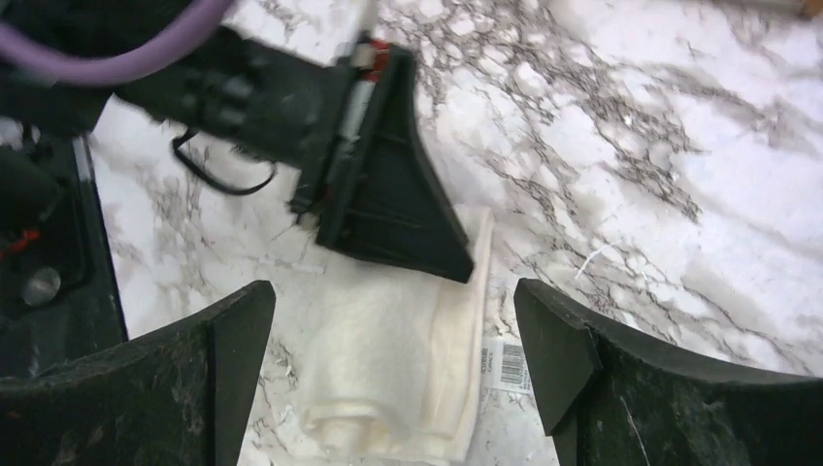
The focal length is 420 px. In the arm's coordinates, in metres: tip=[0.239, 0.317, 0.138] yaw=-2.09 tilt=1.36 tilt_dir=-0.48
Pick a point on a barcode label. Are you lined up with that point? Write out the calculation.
Barcode label: pixel (504, 371)
Where the gripper would land, going straight down: (438, 356)
Offset right in the image ≈ 0.039 m
Offset up in the image ≈ -0.009 m
Image right, in the arm's axes = (cos(yaw), sin(yaw)) = (cos(-2.09), sin(-2.09)) = (-0.496, -0.868)
Image up, in the arm's axes = (-sin(yaw), cos(yaw)) = (0.868, -0.496)
Move = offset right × image right + offset up × image up = 0.039 × (-0.496, -0.868) + (-0.009) × (0.868, -0.496) = (-0.027, -0.029) m
New position = tip + move = (0.239, 0.317) + (-0.027, -0.029) = (0.212, 0.288) m
Length of the move = √((-0.027)² + (-0.029)²) = 0.040 m
Lined up (within 0.02 m)? 0.040 ≥ 0.02, so no
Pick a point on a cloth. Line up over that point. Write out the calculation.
Cloth: pixel (389, 381)
Where the gripper would land, going straight down: (438, 356)
Offset right in the image ≈ -0.018 m
Offset up in the image ≈ -0.021 m
Image right, in the arm's axes = (cos(yaw), sin(yaw)) = (cos(-2.09), sin(-2.09)) = (-0.496, -0.868)
Image up, in the arm's axes = (-sin(yaw), cos(yaw)) = (0.868, -0.496)
Move = offset right × image right + offset up × image up = -0.018 × (-0.496, -0.868) + (-0.021) × (0.868, -0.496) = (-0.009, 0.026) m
New position = tip + move = (0.239, 0.317) + (-0.009, 0.026) = (0.230, 0.343) m
Length of the move = √((-0.009)² + 0.026²) = 0.028 m
Already lined up (within 0.02 m)? 0.028 ≥ 0.02, so no
